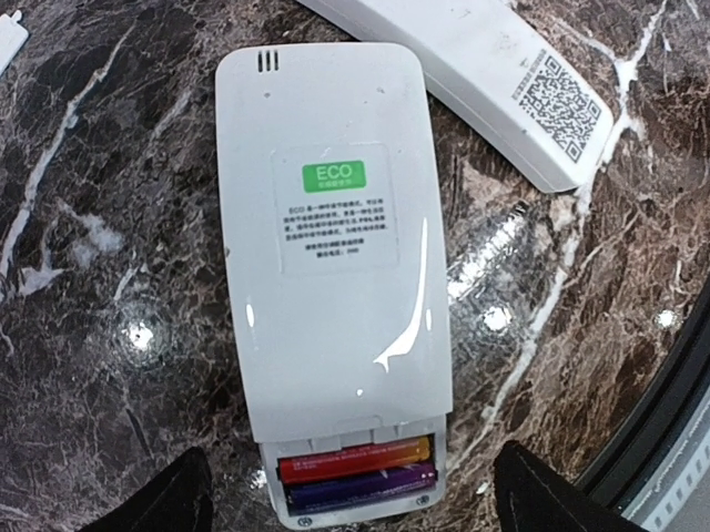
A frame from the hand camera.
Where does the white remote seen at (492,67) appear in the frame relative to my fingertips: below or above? above
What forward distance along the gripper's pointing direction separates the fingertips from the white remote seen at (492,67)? 4.2cm
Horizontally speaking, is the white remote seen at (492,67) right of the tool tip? yes
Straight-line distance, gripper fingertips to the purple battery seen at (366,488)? 1.0cm
